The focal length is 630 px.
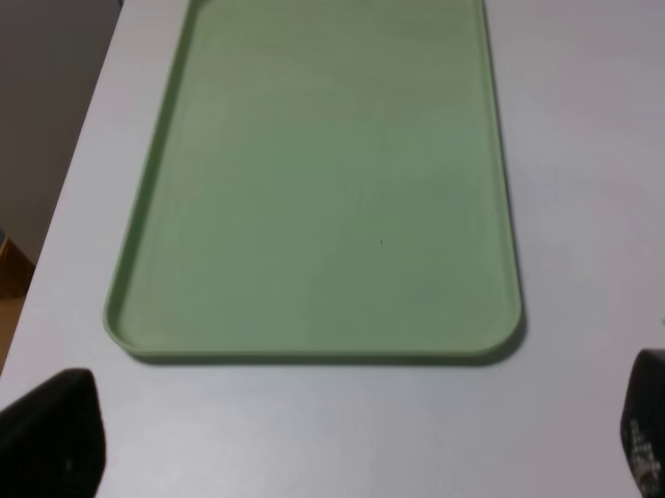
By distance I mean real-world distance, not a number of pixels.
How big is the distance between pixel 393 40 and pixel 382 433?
0.338 meters

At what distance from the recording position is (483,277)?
1.329ft

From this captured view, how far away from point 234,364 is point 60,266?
15.2cm

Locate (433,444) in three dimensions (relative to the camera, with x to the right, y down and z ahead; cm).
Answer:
(5.6, 10.9, 35.0)

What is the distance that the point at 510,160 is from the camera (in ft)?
1.508

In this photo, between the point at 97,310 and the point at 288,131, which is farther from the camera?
the point at 288,131

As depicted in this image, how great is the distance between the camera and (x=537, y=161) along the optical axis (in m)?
0.457

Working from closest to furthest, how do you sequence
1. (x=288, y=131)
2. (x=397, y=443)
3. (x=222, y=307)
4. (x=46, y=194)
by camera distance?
(x=397, y=443), (x=222, y=307), (x=288, y=131), (x=46, y=194)

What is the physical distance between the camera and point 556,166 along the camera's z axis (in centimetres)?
45.3

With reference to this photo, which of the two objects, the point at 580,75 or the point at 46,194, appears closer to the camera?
the point at 580,75

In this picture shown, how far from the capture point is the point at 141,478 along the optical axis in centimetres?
35.5

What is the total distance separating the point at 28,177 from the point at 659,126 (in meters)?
0.935

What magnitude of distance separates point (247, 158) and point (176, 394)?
7.42 inches

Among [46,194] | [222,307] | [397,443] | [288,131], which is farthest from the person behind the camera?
[46,194]

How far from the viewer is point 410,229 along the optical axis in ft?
1.412

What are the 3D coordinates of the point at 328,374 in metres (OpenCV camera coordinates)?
(-0.002, 0.076, 0.379)

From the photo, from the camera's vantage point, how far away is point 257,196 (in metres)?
0.459

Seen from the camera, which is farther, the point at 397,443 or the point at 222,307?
the point at 222,307

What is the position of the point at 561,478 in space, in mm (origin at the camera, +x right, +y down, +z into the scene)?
(120, 122, 335)

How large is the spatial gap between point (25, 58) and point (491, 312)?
759mm

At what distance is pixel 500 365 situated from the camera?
0.373 meters

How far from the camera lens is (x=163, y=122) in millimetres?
505

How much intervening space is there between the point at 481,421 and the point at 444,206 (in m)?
0.151
